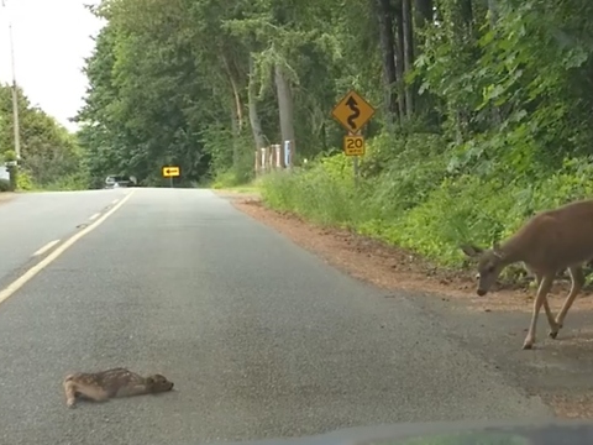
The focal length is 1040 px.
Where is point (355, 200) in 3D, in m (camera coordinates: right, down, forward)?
(1.31, -0.48, 23.25)

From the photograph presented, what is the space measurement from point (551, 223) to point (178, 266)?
6872 millimetres

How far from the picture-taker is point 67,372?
755 centimetres

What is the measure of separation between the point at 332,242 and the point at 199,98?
50557 mm

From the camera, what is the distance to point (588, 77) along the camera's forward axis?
52.6ft

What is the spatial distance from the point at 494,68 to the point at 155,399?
13285mm

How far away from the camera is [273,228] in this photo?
22.4 meters

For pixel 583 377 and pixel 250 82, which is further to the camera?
pixel 250 82

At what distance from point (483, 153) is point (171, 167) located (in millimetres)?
57946

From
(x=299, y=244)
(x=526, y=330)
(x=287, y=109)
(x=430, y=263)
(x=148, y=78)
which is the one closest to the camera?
(x=526, y=330)

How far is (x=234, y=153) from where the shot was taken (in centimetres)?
6265

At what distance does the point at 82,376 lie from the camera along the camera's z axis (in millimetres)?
7055

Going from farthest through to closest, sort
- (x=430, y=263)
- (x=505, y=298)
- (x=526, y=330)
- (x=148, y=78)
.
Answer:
(x=148, y=78) > (x=430, y=263) > (x=505, y=298) > (x=526, y=330)

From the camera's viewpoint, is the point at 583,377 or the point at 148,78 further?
the point at 148,78

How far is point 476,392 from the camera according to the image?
6798 mm

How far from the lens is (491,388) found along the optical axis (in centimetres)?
691

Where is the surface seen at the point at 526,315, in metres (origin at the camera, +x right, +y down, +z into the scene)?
(2.18, 0.88, 9.86)

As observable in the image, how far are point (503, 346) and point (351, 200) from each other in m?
15.0

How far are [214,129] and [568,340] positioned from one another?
199 feet

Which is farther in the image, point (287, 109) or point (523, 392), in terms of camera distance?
point (287, 109)

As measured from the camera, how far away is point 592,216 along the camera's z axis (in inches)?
336

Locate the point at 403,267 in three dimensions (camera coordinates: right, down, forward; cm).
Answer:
(150, 63, 1457)

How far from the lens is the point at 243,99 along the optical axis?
192ft
